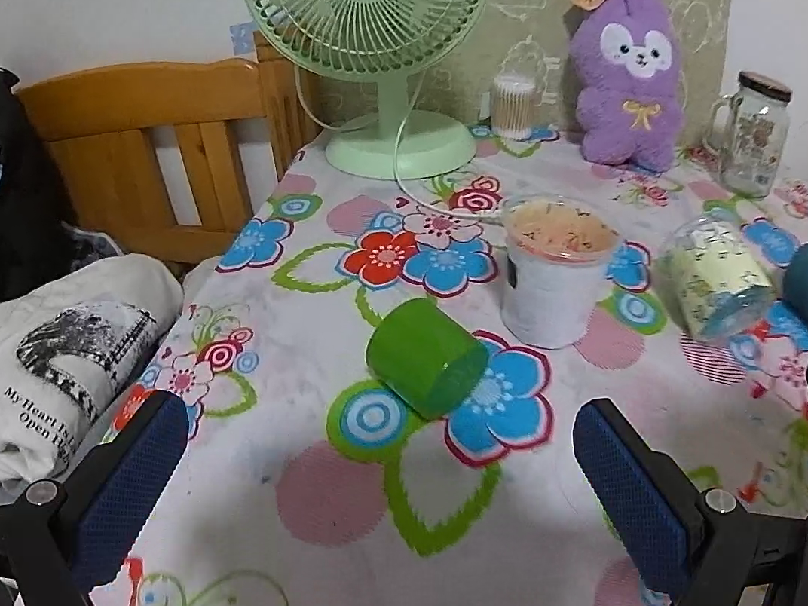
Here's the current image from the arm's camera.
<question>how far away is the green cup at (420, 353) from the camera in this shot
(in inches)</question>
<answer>~9.0 in</answer>
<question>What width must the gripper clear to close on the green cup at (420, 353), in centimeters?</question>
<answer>~6.2 cm</answer>
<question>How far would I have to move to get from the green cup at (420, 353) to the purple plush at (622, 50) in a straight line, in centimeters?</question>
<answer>~42.7 cm</answer>
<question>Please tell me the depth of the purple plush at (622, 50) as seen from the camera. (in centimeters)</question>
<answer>~42.7 cm</answer>
